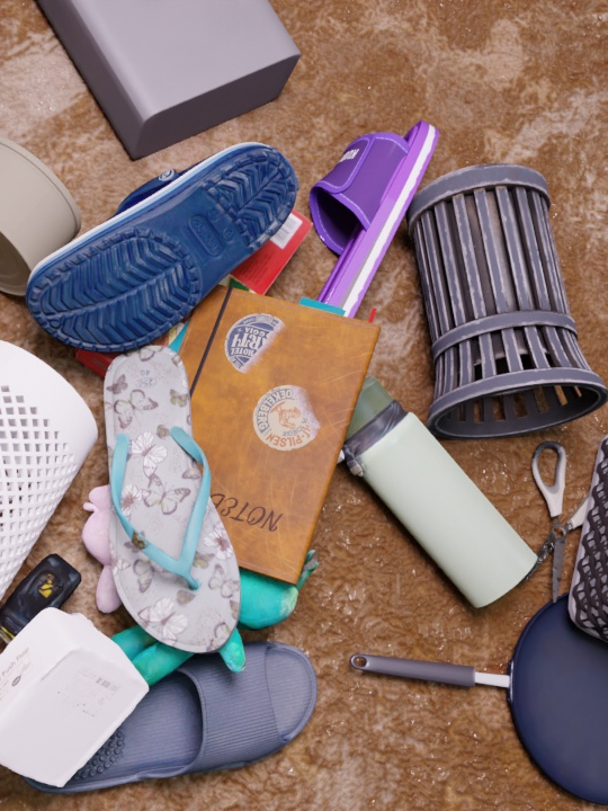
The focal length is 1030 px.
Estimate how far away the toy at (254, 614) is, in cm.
85.7
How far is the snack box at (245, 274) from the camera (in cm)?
96.7
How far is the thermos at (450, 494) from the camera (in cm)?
96.1
